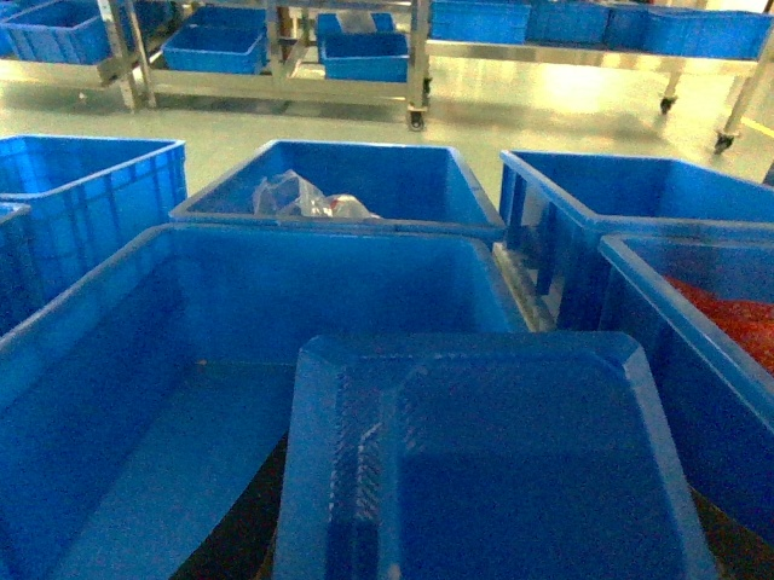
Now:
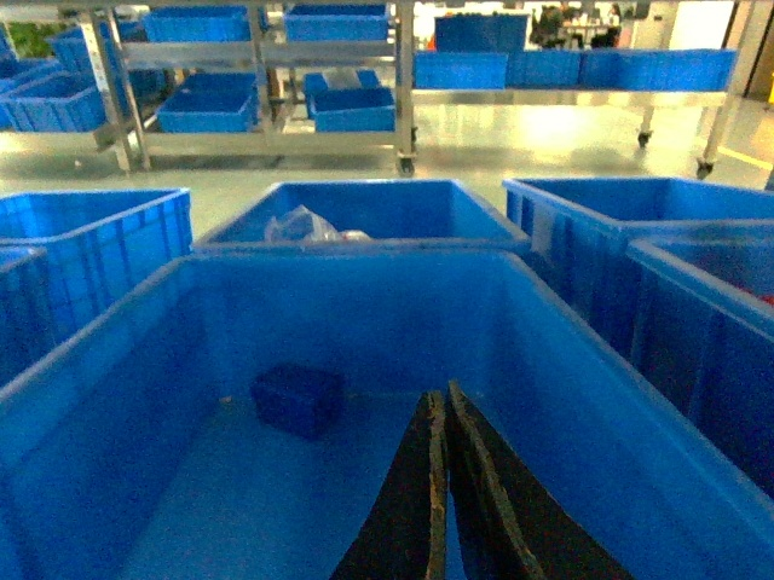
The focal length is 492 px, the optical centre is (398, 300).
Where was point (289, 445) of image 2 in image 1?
[256, 411]
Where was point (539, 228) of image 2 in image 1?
[531, 207]
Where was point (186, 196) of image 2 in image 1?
[181, 148]
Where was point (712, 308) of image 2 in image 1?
[661, 316]
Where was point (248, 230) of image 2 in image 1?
[236, 191]
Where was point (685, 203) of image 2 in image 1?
[683, 189]
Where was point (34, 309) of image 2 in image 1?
[19, 265]
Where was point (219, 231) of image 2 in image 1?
[204, 195]
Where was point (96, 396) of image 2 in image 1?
[62, 366]
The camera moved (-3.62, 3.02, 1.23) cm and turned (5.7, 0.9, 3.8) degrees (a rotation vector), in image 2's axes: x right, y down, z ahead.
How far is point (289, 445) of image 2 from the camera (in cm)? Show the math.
In image 1: (256, 411)
Lens distortion: small
Without the rotation = (256, 411) rotated by (-5.7, -0.9, -3.8) degrees = (253, 474)
Disparity in x = 253 - 289 = -36 px
Pixels from centre = 253 - 398 = -145 px
Depth = (focal length * move right - pixels from centre * move ahead) / disparity = (492 * (-3.62) - (-145) * 1.23) / (-36) = (-1781.04 - (-178.35)) / (-36) = -1602.69 / (-36) = 44.5 cm
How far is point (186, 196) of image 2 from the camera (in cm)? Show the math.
In image 1: (181, 148)
Lens distortion: small
Without the rotation = (181, 148) rotated by (-5.7, -0.9, -3.8) degrees = (169, 214)
Disparity in y = 214 - 196 = 18 px
Pixels from centre = 214 - 300 = -86 px
Depth = (focal length * move down - pixels from centre * move ahead) / disparity = (492 * 3.02 - (-86) * 1.23) / 18 = (1485.84 - (-105.78)) / 18 = 1591.62 / 18 = 88.4 cm
